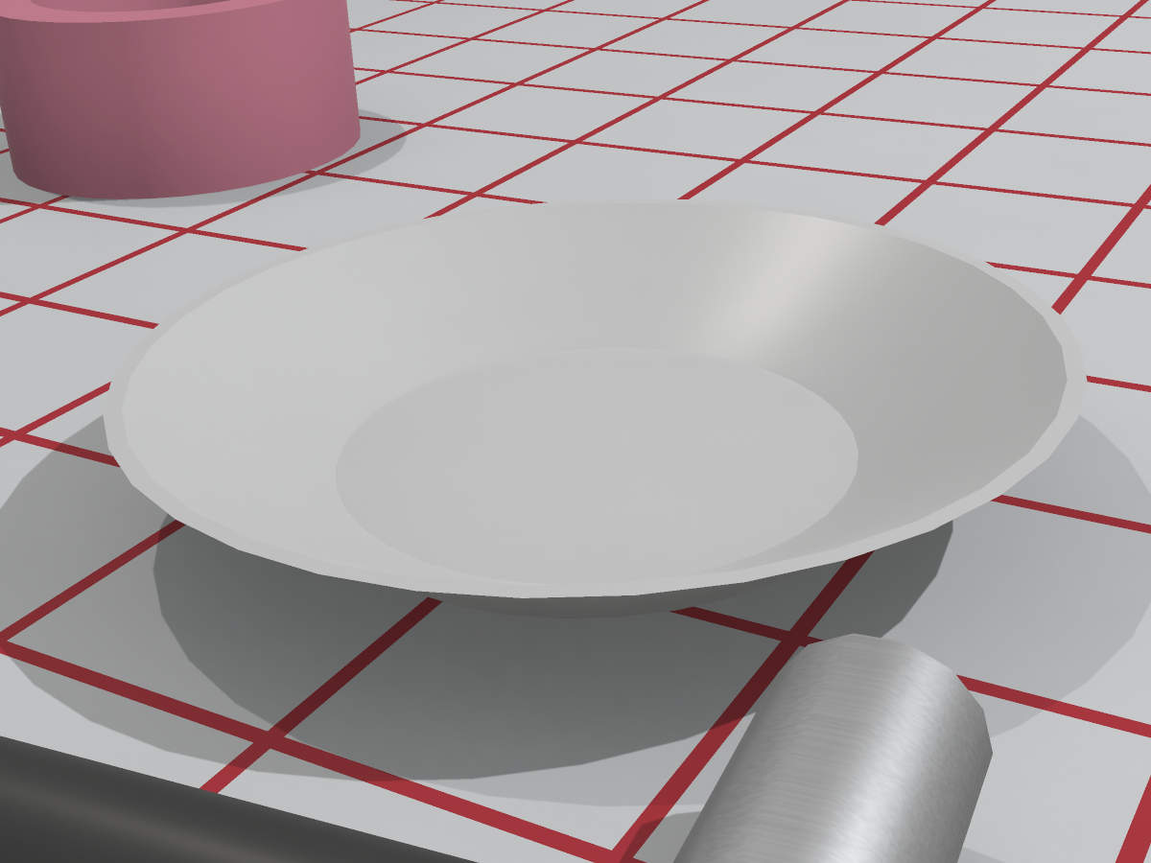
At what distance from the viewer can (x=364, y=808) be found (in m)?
0.205

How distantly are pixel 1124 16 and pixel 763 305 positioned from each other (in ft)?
1.101

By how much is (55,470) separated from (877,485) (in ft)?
0.484

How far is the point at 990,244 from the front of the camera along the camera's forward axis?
380 mm

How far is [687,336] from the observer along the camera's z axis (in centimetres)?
32.3

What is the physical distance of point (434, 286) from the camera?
33.0cm

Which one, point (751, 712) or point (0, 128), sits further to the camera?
point (0, 128)

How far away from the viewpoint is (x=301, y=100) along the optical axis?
453mm

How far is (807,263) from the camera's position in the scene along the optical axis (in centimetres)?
32.4

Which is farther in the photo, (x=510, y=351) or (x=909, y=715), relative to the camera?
(x=510, y=351)

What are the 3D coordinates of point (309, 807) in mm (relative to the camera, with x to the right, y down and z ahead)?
(-34, 48, 205)

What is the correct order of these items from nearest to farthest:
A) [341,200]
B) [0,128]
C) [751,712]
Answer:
[751,712]
[341,200]
[0,128]

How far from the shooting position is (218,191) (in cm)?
44.6

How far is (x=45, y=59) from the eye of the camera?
433 millimetres

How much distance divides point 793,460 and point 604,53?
33.1cm

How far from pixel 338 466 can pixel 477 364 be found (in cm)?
4.7

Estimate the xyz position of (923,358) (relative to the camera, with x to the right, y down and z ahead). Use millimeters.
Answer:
(63, -13, 292)

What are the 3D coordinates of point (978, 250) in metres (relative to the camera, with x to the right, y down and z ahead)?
(0.094, -0.042, 0.376)

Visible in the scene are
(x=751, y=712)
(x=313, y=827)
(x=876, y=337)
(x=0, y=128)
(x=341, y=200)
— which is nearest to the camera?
(x=313, y=827)

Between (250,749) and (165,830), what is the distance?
5.4 cm

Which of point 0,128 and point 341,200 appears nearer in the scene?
point 341,200

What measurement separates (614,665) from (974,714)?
2.43 inches

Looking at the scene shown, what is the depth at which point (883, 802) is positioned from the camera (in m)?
0.163
